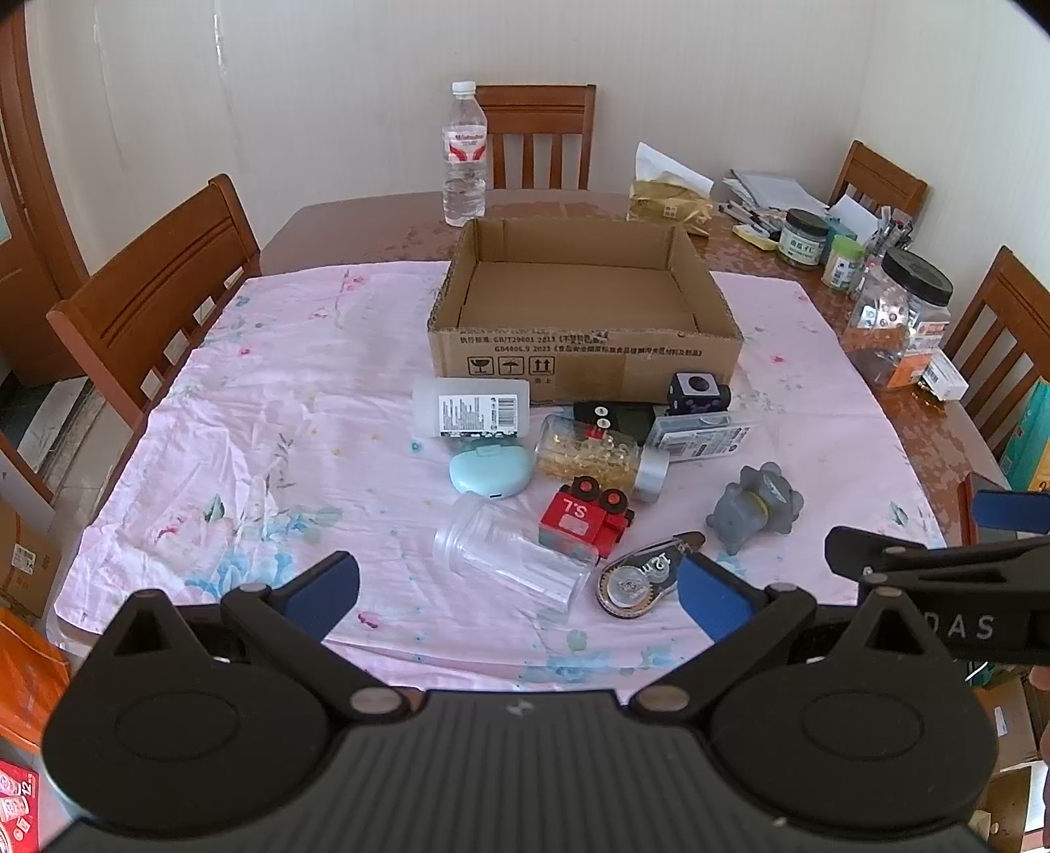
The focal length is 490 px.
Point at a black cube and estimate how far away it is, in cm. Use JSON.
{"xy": [697, 391], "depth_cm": 35.7}
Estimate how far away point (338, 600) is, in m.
0.12
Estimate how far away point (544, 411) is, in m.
0.41
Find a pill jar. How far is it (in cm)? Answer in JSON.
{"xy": [601, 453], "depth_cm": 32.5}
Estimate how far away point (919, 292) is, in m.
0.35
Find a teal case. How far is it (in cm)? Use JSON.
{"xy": [489, 470], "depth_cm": 34.0}
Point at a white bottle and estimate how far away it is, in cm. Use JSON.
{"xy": [471, 409], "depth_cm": 33.5}
